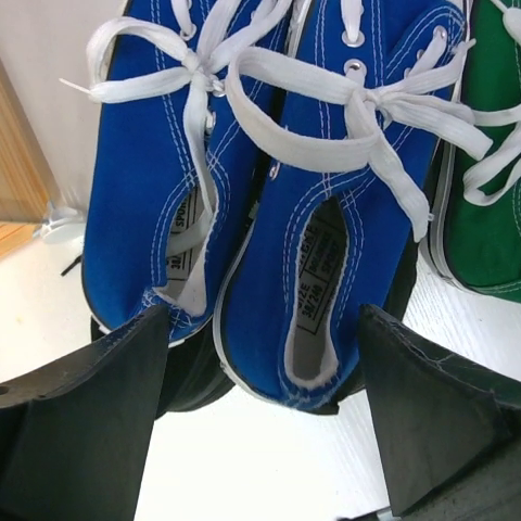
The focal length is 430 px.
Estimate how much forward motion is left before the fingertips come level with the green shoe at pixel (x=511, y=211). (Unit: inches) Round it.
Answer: 3 in
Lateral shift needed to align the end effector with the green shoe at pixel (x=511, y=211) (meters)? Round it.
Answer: right 0.14 m
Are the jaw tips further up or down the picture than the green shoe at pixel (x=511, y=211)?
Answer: down
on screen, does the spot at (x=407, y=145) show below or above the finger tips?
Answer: above
